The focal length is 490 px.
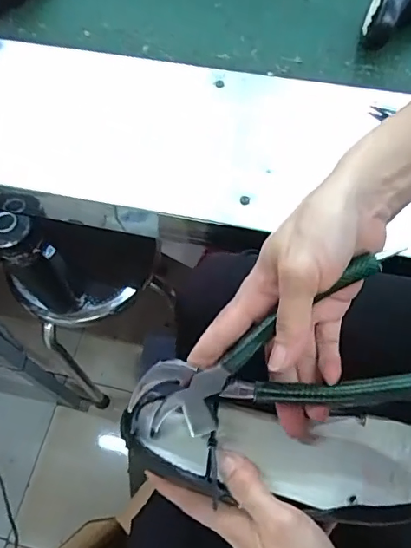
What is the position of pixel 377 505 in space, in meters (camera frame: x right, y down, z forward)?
(0.109, 0.147, 0.301)

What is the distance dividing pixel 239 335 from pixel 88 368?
1.023 metres

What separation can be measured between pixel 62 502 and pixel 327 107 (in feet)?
3.857

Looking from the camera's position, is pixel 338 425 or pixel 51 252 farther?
pixel 51 252

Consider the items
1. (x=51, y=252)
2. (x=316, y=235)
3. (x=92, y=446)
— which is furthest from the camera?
(x=92, y=446)

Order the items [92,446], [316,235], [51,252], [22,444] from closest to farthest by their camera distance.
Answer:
[316,235], [51,252], [22,444], [92,446]

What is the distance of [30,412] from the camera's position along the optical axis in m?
1.241

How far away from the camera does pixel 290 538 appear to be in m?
0.261

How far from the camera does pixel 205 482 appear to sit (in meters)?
0.306

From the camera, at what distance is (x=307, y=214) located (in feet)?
0.890

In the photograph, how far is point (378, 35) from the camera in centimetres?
65.0

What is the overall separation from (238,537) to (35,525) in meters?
1.124

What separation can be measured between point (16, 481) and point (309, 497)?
43.02 inches

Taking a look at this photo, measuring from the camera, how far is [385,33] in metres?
0.654

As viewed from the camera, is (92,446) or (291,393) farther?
(92,446)

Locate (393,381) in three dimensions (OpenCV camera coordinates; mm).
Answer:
(115, 67, 294)

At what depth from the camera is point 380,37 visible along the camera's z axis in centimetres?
65.5

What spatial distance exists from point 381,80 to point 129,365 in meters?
0.916

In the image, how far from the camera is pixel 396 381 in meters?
0.293

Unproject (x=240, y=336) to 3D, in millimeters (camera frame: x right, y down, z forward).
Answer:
(22, 41, 307)

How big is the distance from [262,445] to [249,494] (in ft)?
0.134

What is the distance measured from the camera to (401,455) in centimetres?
31.7

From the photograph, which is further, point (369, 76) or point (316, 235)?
point (369, 76)
